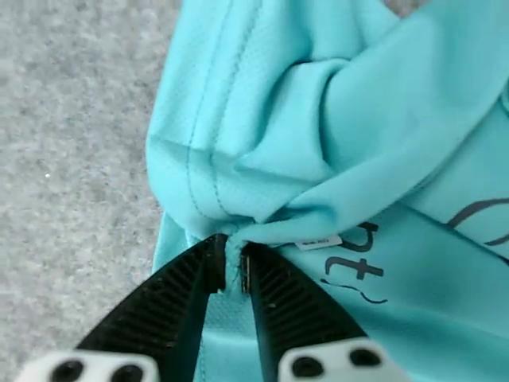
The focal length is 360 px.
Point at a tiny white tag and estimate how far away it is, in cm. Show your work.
Location: (332, 240)
Opposite edges: (298, 247), (341, 239)
Apparent size = √((341 - 298)² + (247 - 239)²) = 44 px
Real size ≈ 1.4 cm
Depth = focal length · real size / apparent size = 360 · 1.4 / 44 = 11.5 cm
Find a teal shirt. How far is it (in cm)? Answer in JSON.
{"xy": [312, 119], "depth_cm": 10.5}
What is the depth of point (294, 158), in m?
0.107
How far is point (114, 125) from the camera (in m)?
0.117
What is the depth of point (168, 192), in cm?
11.5
